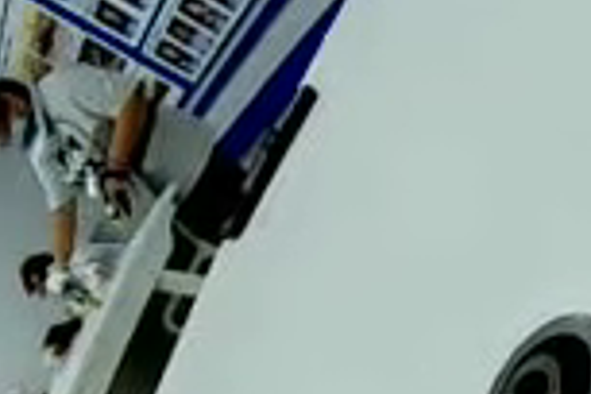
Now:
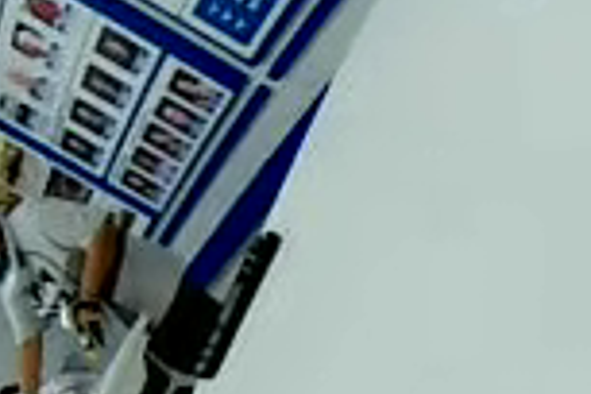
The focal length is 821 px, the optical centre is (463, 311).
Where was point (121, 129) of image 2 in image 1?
[157, 0]
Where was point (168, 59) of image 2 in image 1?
out of view
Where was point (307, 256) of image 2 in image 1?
[342, 117]
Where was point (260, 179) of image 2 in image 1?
[296, 53]
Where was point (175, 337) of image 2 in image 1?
[203, 208]
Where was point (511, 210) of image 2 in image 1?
[584, 44]
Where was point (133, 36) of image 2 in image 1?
out of view
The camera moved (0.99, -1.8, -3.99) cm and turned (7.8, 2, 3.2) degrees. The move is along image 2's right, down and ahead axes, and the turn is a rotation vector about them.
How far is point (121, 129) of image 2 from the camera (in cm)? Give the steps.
Same point in image 1: (157, 0)
Lens distortion: too large to triangulate
Estimated depth: about 312.9 cm
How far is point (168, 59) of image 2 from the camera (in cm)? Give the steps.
Same point in image 1: out of view, so can't triangulate
Estimated depth: about 278.5 cm
